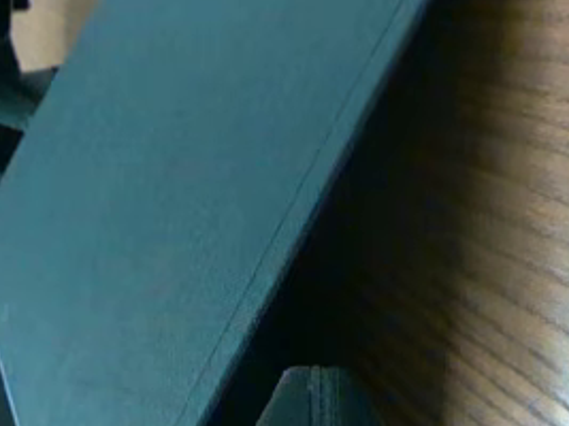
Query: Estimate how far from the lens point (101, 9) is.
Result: Close to 27.3cm.
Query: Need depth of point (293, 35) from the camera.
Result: 15.0cm from the camera.
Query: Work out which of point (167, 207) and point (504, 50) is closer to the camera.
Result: Closer: point (504, 50)
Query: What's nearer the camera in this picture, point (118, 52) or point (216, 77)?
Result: Point (216, 77) is the nearer one.
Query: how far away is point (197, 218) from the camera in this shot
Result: Roughly 15.3cm from the viewpoint.
